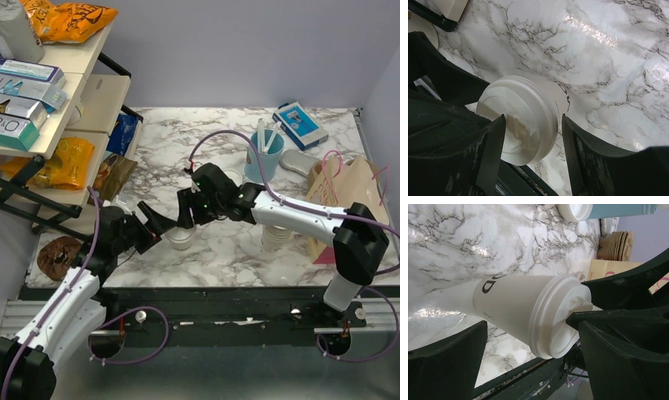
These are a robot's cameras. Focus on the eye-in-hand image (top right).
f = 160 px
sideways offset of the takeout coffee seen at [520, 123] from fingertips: left by 1.1 centimetres
